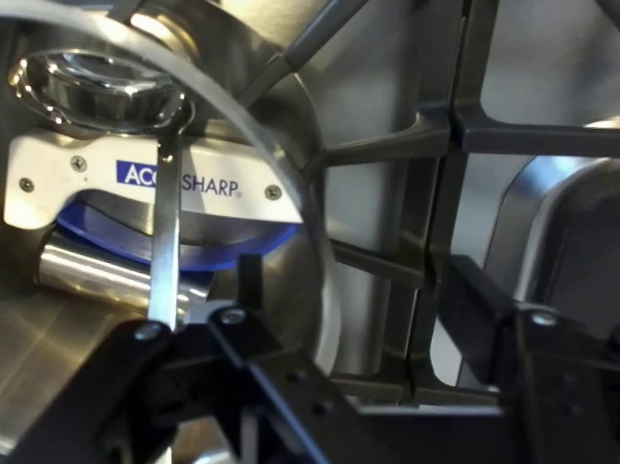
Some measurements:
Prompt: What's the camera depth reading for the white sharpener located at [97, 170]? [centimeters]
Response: 22

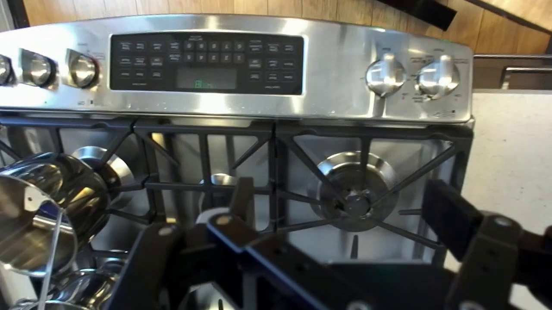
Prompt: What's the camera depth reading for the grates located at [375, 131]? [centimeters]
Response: 45

